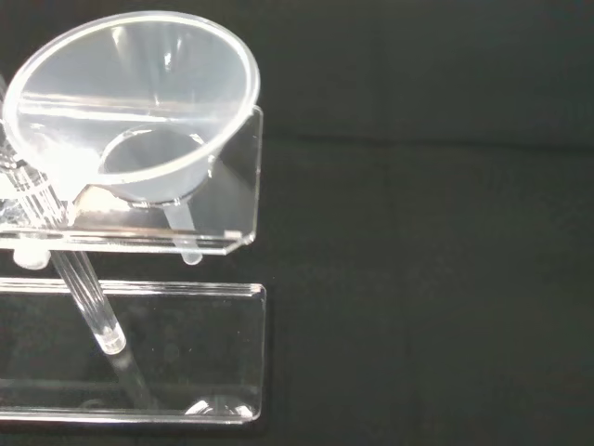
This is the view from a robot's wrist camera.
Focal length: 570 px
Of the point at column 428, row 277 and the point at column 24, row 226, the point at column 24, row 226 is higher.
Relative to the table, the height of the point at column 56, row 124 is 21 centimeters.
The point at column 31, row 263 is 15 centimeters above the table.
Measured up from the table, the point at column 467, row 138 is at 0 centimeters.
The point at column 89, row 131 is 20 centimeters above the table.
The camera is 36 centimeters above the table.
